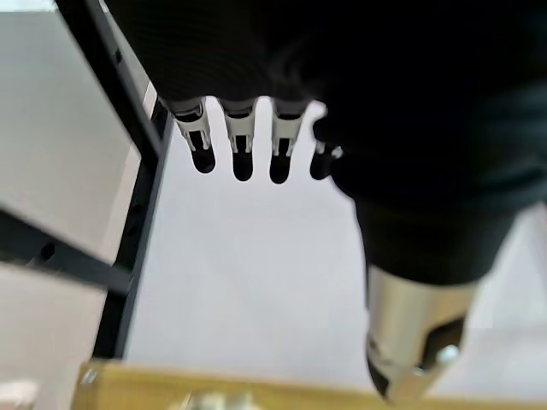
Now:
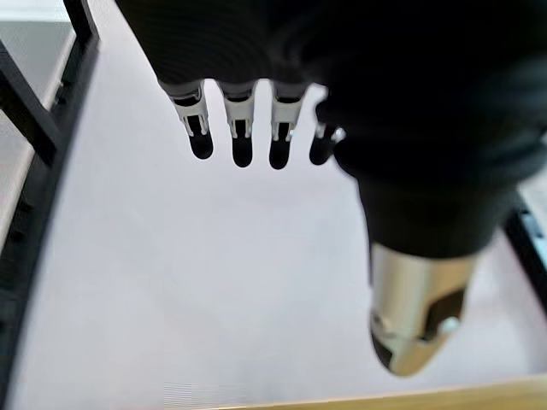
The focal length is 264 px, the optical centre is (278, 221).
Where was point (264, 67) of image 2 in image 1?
on the gripper
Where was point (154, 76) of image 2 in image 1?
hidden
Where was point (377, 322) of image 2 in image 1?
on the gripper
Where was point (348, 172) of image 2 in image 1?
on the gripper
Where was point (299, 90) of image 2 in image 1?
on the gripper
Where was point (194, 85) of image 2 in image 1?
on the gripper
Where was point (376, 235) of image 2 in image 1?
on the gripper
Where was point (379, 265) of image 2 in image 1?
on the gripper
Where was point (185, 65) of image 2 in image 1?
on the gripper
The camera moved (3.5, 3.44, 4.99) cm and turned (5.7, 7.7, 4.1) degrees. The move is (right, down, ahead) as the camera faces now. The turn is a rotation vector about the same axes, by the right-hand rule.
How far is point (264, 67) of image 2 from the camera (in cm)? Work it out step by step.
Match in image 1: it moves with the camera, so can't triangulate
Estimated depth ≈ 6.2 cm
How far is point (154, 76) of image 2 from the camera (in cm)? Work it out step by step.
Match in image 1: hidden, so can't triangulate
Estimated depth ≈ 33.8 cm
